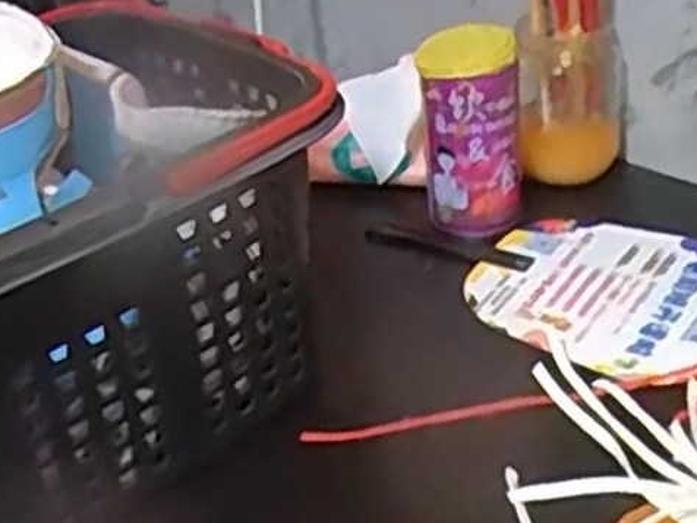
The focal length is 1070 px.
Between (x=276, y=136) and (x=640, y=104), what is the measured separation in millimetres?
382

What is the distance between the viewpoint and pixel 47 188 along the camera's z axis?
0.532 m

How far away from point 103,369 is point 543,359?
0.251 m

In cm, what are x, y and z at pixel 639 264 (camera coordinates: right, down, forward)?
(18.6, 0.2, 69.1)

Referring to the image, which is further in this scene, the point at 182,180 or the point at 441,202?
the point at 441,202

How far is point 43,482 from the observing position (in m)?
0.500

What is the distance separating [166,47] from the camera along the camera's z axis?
2.109 ft

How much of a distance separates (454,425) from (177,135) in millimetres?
212

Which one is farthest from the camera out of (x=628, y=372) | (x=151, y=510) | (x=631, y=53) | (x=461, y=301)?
(x=631, y=53)

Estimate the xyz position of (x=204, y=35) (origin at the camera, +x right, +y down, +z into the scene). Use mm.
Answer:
(-85, -134, 630)

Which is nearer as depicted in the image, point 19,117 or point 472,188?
point 19,117

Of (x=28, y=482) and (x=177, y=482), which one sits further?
(x=177, y=482)

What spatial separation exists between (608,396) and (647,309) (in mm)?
85

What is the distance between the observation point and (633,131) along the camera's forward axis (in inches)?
31.35

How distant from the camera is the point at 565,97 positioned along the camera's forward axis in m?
0.767

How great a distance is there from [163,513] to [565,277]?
0.980 ft

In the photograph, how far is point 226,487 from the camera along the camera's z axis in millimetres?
551

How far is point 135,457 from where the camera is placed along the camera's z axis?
1.754 ft

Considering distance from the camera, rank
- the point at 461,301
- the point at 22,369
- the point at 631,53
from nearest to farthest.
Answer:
the point at 22,369, the point at 461,301, the point at 631,53

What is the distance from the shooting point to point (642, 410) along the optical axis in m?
0.573

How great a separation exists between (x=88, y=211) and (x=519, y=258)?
33.7 cm

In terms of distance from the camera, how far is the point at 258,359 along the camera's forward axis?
56.7 centimetres

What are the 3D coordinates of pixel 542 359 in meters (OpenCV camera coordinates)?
(0.110, 0.055, 0.612)
